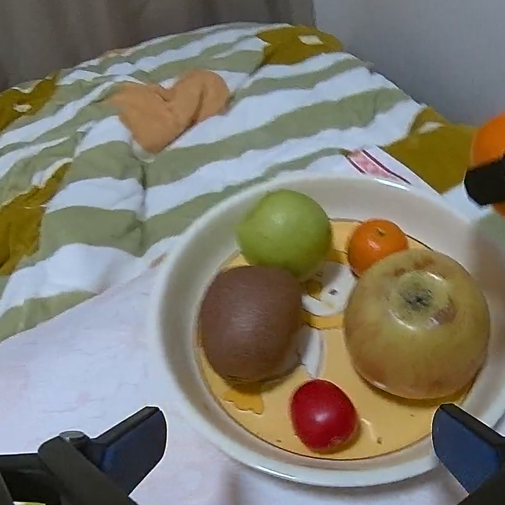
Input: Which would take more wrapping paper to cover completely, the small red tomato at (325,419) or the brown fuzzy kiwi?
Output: the brown fuzzy kiwi
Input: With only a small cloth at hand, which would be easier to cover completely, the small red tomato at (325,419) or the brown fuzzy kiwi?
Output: the small red tomato
